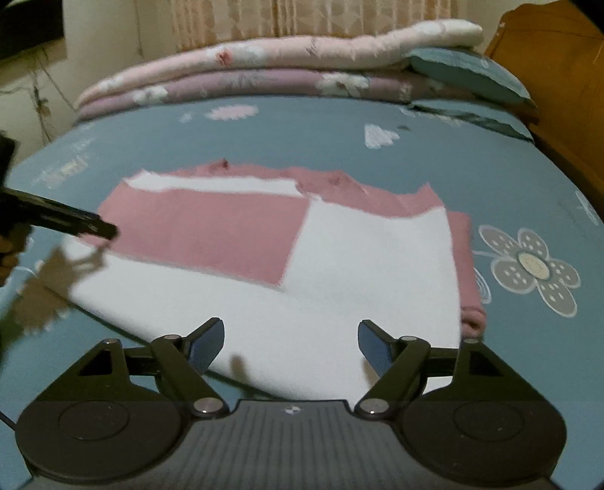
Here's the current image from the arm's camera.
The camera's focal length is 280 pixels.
the large grey printed flower at (529, 271) → the blue pillow at (464, 72) length	26.8 inches
the quilts at (264, 64) → pixel (222, 134) length	18.1 inches
the blue flowered bedsheet at (491, 181) → the pink-and-white garment at (340, 287) length	14.9 inches
pixel (470, 204) → pixel (444, 63) length	22.2 inches
pixel (420, 410) → pixel (499, 314) length	8.8 inches
pixel (275, 32) → pixel (227, 94) length	59.4 inches
